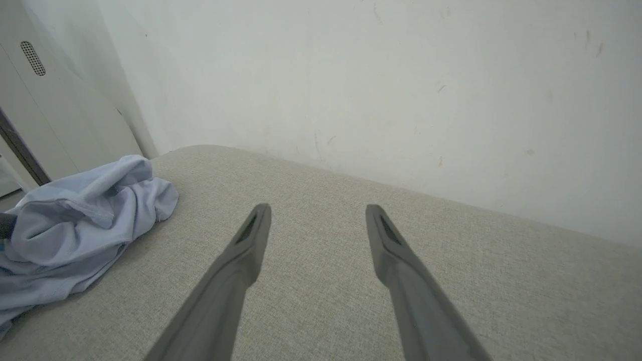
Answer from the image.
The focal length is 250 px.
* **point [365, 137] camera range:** 506 millimetres
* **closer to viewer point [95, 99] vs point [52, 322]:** point [52, 322]
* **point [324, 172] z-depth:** 410 millimetres
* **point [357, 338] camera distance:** 178 millimetres
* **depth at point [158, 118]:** 862 millimetres
